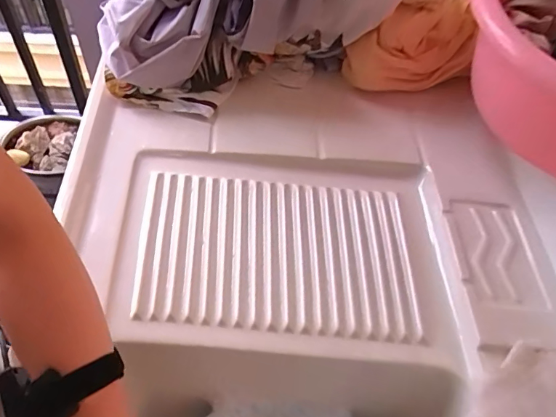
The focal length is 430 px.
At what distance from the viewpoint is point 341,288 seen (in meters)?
0.47

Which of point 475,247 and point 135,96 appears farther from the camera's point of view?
point 135,96

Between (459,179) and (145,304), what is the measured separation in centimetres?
40.6

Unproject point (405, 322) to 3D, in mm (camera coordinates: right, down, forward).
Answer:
(127, 117, 459)

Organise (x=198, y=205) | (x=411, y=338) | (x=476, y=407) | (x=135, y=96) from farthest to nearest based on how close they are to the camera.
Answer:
(x=135, y=96) > (x=198, y=205) > (x=411, y=338) > (x=476, y=407)

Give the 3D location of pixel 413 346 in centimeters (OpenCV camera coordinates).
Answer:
(13.1, 13.8, 44.6)

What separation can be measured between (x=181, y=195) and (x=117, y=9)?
25.4cm

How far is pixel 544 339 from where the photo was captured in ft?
1.47

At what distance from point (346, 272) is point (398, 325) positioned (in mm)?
75

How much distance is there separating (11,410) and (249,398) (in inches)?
9.51

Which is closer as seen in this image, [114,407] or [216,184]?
[114,407]

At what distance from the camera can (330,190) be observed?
0.54 metres

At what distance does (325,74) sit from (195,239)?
324mm

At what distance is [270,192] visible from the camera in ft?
1.73

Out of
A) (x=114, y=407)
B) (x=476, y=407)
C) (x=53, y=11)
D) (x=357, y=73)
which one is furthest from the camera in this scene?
(x=53, y=11)

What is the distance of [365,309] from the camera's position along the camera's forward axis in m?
0.46

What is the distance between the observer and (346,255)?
50.1 centimetres

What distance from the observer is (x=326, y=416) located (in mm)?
475

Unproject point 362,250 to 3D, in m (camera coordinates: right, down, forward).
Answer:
(0.092, 0.049, 0.505)

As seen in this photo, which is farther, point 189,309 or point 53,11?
point 53,11

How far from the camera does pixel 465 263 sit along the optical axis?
0.49m

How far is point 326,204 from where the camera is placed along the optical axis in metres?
0.53

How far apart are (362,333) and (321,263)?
8.6 cm
